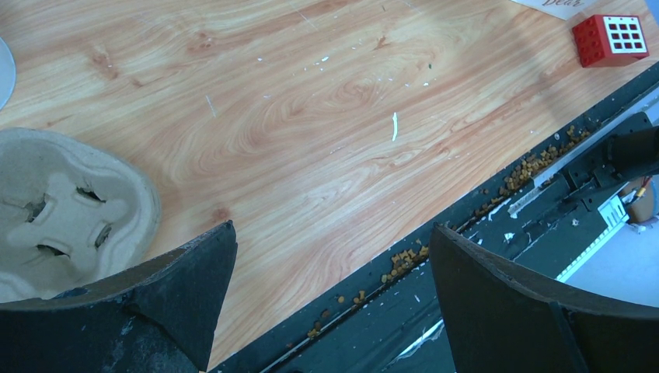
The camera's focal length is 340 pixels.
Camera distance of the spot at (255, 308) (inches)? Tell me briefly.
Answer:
The spot at (255, 308) lies at roughly 12.2 in from the camera.
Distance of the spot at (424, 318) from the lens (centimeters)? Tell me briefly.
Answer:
In this image, the depth of the spot at (424, 318) is roughly 35.8 cm.
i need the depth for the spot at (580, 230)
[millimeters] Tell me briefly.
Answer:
Along the camera's viewing axis, the spot at (580, 230) is 437 mm out.
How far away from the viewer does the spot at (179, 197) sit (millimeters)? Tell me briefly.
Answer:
Relative to the camera, the spot at (179, 197) sits at a depth of 303 mm.
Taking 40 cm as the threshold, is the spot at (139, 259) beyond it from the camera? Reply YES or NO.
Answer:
NO.
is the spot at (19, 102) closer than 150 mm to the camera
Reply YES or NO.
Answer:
NO.
